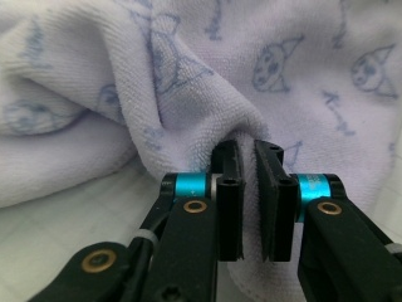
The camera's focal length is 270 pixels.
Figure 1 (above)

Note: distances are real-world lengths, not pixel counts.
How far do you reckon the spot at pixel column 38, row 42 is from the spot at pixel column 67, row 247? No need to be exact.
7 cm
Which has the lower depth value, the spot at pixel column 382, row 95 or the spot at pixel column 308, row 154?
The spot at pixel column 308, row 154
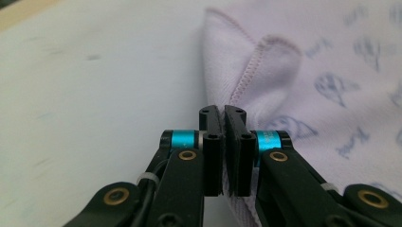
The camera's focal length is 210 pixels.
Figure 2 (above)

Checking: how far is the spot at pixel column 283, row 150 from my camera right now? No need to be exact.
8 cm
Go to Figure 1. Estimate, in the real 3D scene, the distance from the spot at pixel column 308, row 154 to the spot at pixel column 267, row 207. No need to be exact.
4 cm
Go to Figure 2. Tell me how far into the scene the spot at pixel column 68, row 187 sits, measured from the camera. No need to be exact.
14 cm
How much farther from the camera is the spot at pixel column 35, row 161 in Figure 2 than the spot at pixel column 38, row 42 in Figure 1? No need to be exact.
5 cm
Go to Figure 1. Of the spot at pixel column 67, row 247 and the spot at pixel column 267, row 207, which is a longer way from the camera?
The spot at pixel column 67, row 247
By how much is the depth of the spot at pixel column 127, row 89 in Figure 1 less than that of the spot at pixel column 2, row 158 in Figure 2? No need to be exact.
5 cm
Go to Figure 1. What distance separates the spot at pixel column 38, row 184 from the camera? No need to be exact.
9 cm
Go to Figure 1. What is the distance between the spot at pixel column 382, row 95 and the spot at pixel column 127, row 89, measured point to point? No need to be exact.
13 cm
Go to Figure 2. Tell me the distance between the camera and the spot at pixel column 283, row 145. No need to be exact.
8 cm
